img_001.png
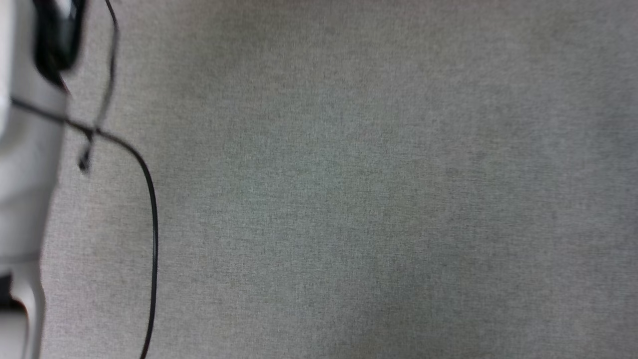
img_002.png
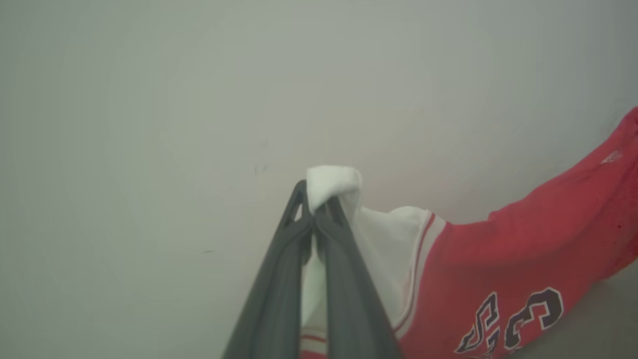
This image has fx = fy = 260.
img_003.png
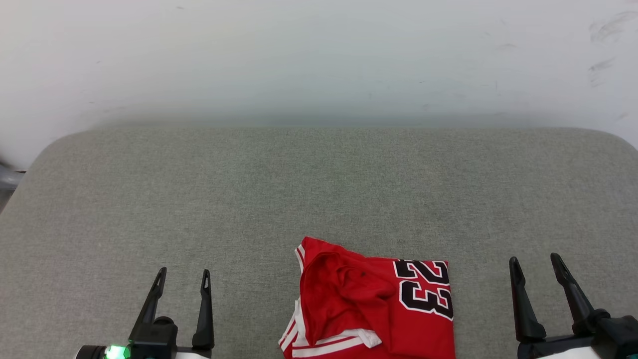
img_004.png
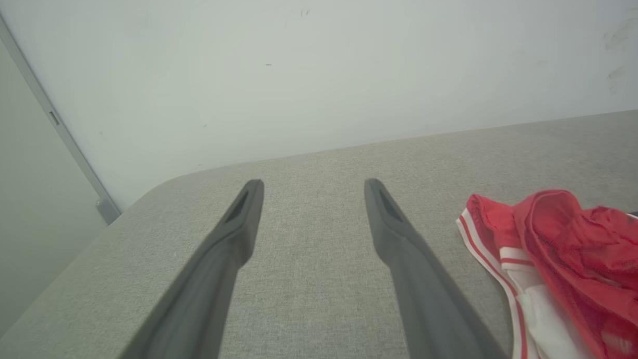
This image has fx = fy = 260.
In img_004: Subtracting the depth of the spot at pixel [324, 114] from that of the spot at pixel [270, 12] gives -11.2 centimetres.
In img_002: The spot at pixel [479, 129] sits 39.8 centimetres from the camera.
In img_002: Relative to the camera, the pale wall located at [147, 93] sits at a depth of 31.9 centimetres.
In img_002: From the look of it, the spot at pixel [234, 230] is 38.1 centimetres from the camera.
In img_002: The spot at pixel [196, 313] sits 40.7 centimetres from the camera.
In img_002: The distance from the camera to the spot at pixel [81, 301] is 37.7 centimetres.
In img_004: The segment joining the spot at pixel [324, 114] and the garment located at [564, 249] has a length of 55.6 centimetres.
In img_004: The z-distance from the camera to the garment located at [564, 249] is 16.6 centimetres.
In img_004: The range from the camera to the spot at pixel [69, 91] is 64.6 centimetres.
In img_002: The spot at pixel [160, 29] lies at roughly 30.1 centimetres from the camera.
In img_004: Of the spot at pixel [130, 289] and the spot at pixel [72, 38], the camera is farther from the spot at pixel [72, 38].
